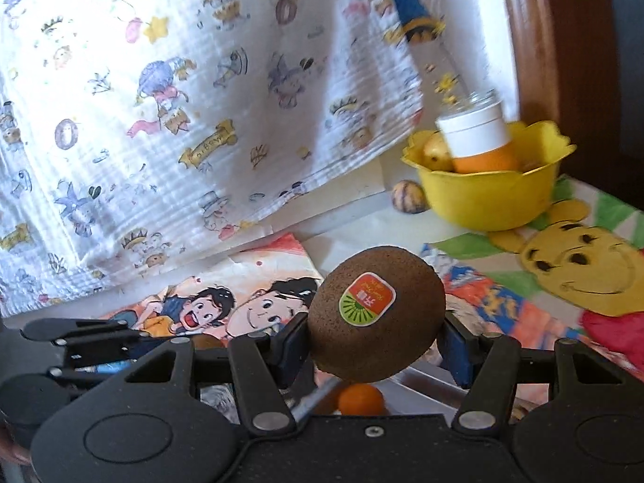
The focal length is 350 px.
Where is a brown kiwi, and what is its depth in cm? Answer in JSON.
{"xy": [375, 312], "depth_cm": 11.4}
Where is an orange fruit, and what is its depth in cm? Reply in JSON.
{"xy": [360, 400], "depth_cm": 23.2}
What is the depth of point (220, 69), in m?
0.314
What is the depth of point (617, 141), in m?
0.545
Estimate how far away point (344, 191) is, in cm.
49.6
